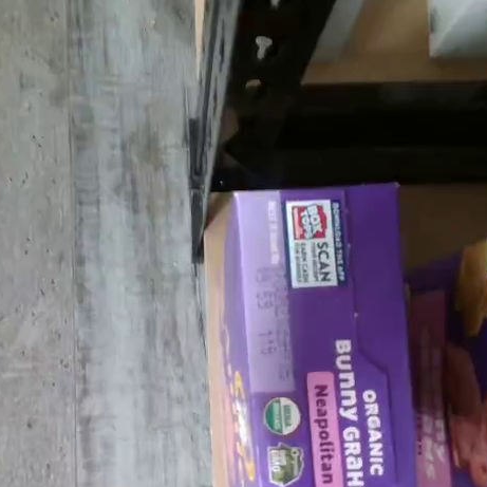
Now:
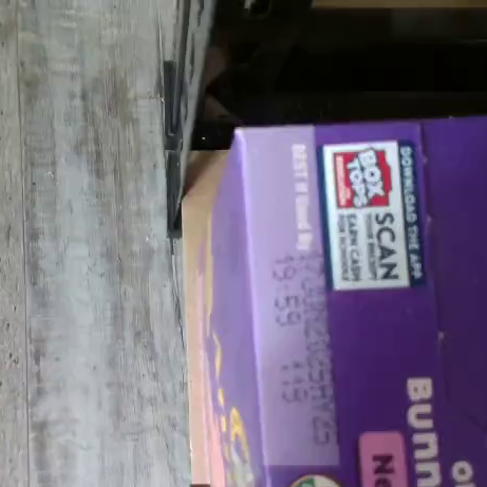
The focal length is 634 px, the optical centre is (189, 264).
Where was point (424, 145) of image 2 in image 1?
[346, 202]
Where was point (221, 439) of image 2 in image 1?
[230, 402]
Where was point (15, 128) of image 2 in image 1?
[66, 173]
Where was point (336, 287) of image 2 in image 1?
[293, 286]
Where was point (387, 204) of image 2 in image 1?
[324, 237]
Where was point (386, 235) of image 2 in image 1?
[323, 255]
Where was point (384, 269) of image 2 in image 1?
[322, 275]
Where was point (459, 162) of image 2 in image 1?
[368, 211]
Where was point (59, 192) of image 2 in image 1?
[102, 226]
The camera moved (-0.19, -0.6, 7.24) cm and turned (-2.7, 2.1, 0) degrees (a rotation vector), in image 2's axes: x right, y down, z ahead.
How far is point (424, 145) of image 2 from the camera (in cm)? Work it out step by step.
In image 1: (346, 202)
Lens distortion: small
With the camera's turn undone = (346, 202) rotated by (2.7, -2.1, 0) degrees = (322, 172)
Shift in x = 322 − 424 = -102 px
Pixels from centre = 322 − 189 = 133 px
Depth = (focal length × move right − pixels from centre × move ahead) / shift = (634 × (-0.19) − 133 × 7.24) / (-102) = (-120.46 − 962.92) / (-102) = -1083.38 / (-102) = 10.6 cm
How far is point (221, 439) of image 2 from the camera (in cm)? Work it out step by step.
In image 1: (230, 402)
Lens distortion: small
With the camera's turn undone = (230, 402) rotated by (2.7, -2.1, 0) degrees = (206, 371)
Shift in y = 371 − 439 = -68 px
Pixels from centre = 371 − 264 = 107 px
Depth = (focal length × move down − pixels from centre × move ahead) / shift = (634 × (-0.6) − 107 × 7.24) / (-68) = (-380.4 − 774.68) / (-68) = -1155.08 / (-68) = 17.0 cm
